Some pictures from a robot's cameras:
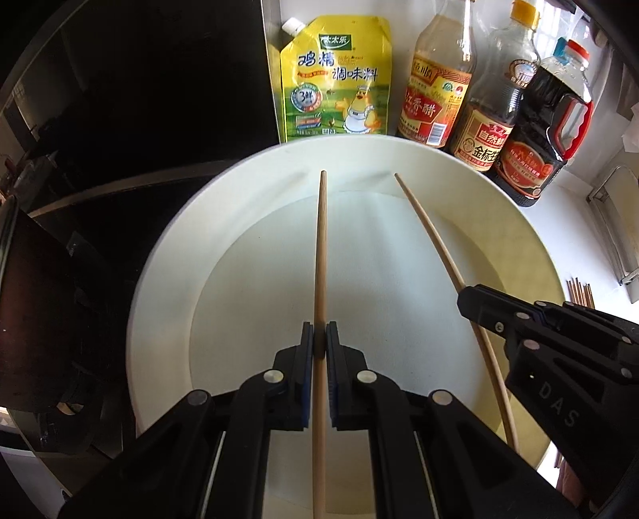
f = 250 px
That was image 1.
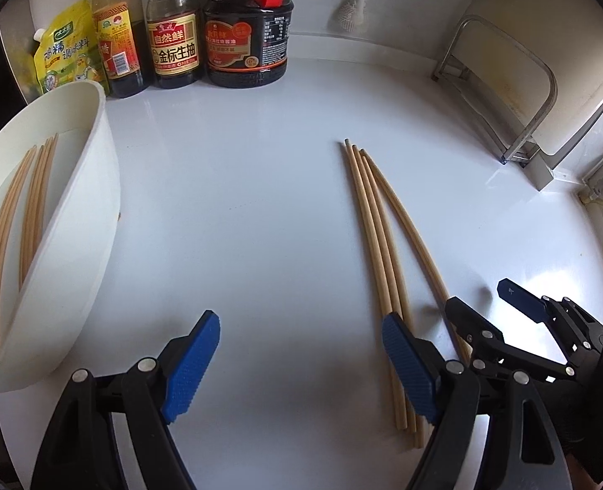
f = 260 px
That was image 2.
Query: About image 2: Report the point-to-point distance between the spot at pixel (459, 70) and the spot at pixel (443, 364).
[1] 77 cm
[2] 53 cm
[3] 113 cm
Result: 2
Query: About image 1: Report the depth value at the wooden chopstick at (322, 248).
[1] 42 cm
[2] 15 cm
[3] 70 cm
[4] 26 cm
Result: 2
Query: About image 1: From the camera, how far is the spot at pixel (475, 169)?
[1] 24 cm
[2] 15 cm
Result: 1
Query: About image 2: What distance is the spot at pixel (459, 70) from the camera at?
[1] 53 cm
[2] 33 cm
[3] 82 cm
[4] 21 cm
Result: 2
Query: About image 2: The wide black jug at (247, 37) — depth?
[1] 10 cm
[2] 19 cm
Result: 2
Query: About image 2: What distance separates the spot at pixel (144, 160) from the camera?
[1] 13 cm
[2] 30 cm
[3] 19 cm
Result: 3
